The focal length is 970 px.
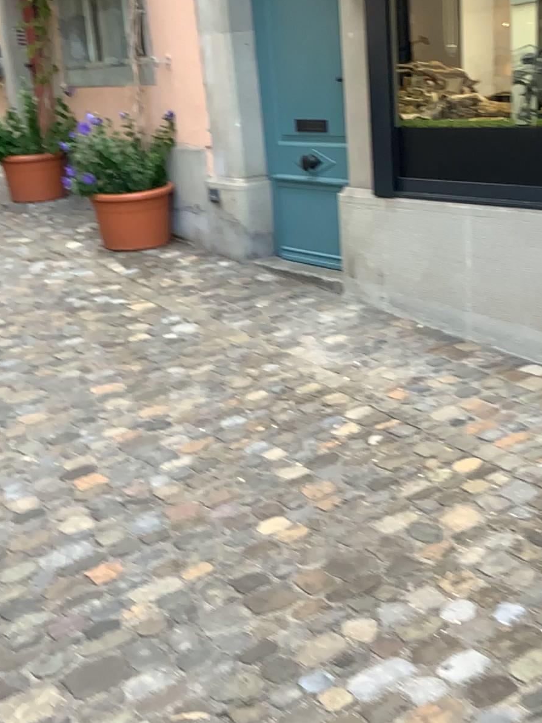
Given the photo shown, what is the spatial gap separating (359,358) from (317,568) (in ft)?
5.24

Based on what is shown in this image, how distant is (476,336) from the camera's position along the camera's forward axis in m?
4.16

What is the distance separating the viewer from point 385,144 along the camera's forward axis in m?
4.57

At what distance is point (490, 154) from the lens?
13.2 feet

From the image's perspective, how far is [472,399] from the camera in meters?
3.61

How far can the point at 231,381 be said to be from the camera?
3.95 m

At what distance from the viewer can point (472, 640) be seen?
227cm

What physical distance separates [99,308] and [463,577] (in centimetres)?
297

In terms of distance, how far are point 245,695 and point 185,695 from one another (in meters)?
0.13

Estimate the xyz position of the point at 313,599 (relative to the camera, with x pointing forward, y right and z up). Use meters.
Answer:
(2.48, 0.11, -0.61)

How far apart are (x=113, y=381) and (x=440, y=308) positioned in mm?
1479

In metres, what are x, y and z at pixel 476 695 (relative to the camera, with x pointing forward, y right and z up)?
(2.09, 0.45, -0.73)

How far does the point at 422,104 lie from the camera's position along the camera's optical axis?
445 centimetres

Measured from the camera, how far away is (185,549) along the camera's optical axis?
277 cm

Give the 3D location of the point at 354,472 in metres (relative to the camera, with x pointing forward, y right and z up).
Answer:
(3.12, 0.27, -0.36)

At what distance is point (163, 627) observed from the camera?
243 cm
